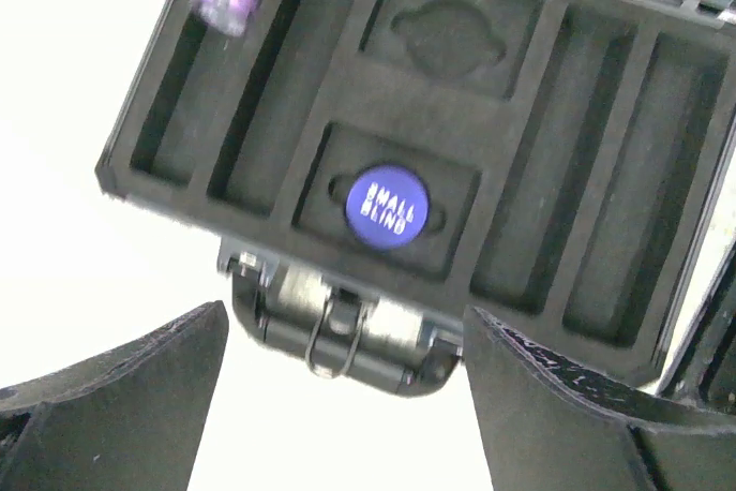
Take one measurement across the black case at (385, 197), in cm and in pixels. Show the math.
Physical size ≈ 32.9 cm
Edge pixels: (122, 197), (715, 197)
Size in the image = 715 - 122 = 593 px
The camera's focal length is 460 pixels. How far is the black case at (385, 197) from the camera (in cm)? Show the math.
Depth = focal length * physical size / size in the image = 460 * 32.9 / 593 = 25.5 cm
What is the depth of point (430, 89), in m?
0.257
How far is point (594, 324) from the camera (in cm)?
26.3
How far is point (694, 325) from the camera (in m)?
0.287
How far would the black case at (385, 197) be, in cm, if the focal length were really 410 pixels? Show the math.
Depth = focal length * physical size / size in the image = 410 * 32.9 / 593 = 22.7 cm
